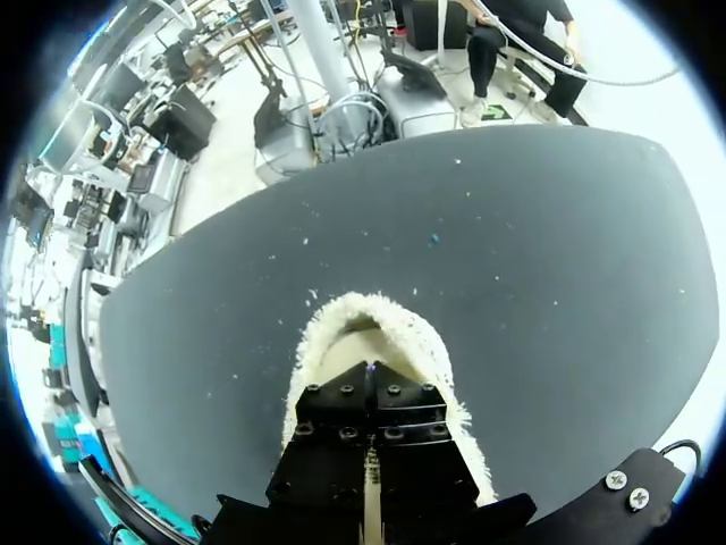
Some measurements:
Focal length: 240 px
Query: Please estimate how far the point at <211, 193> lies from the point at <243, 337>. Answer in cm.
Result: I get 152.2 cm.
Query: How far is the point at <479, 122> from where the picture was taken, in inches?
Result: Looks like 39.4 in.
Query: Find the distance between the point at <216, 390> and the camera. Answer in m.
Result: About 0.159 m from the camera.
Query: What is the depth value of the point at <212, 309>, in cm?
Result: About 17.3 cm from the camera.
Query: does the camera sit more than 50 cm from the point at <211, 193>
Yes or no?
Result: Yes
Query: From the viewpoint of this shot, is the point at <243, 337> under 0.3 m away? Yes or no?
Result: Yes
